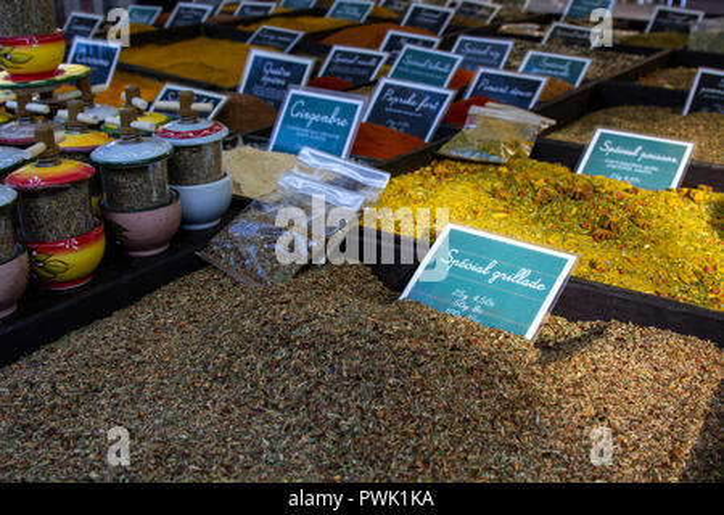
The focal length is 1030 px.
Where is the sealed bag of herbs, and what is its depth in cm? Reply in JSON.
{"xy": [292, 222], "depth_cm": 98.7}
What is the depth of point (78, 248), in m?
0.89
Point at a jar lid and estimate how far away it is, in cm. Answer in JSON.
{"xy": [49, 176], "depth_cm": 85.5}
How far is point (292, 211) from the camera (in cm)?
99.6
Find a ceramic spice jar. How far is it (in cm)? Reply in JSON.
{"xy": [134, 166], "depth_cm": 90.8}
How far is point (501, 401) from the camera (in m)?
0.78
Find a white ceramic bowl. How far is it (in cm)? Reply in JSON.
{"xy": [205, 203], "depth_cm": 100.8}
